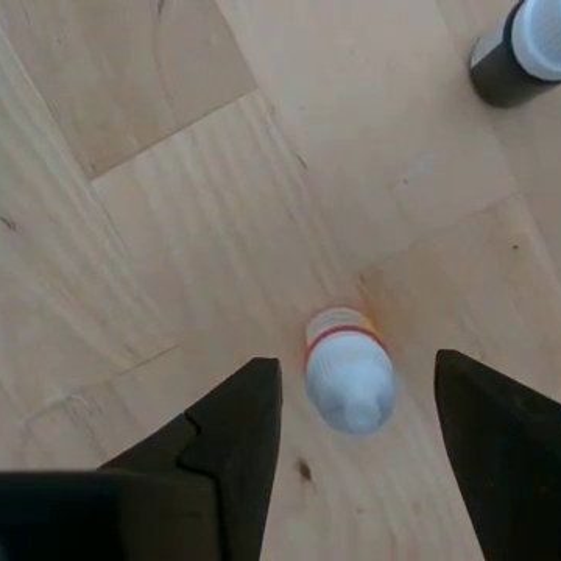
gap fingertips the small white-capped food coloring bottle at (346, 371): 17 mm.
